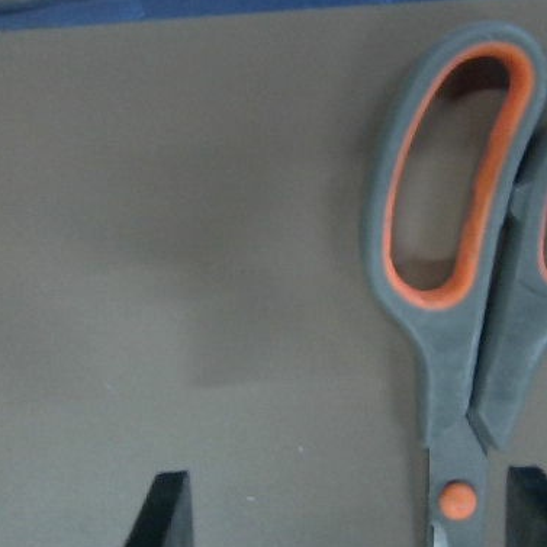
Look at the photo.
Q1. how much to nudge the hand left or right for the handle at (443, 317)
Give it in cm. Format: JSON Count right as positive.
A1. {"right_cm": 2.4}

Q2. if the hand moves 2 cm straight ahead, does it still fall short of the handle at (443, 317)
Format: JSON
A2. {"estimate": false}

